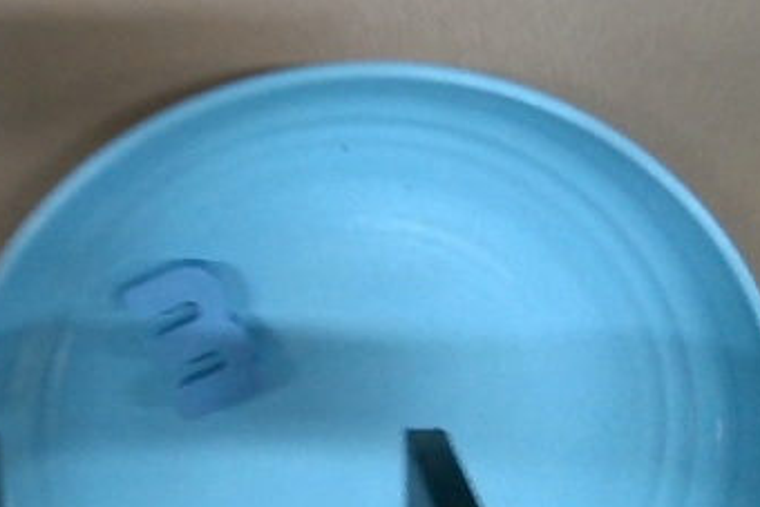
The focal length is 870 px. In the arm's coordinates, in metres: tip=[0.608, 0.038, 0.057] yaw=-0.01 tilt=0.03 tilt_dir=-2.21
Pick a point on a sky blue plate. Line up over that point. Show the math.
Sky blue plate: pixel (437, 249)
Going straight down, the gripper lands at: (216, 359)
Gap right in the picture ≈ 0.055 m
Gap up in the picture ≈ 0.026 m
Picture right, in the arm's axes = (cos(yaw), sin(yaw)) = (cos(-0.01), sin(-0.01)) = (1.000, -0.010)
Picture up, in the arm's axes = (-sin(yaw), cos(yaw)) = (0.010, 1.000)
Move = gap right × picture right + gap up × picture up = 0.055 × (1.000, -0.010) + 0.026 × (0.010, 1.000) = (0.055, 0.025) m
New position = tip + move = (0.608, 0.038) + (0.055, 0.025) = (0.663, 0.063) m
Distance to move = √(0.055² + 0.025²) = 0.060 m
Lined up to begin with (within 0.02 m)? 0.060 ≥ 0.02, so no
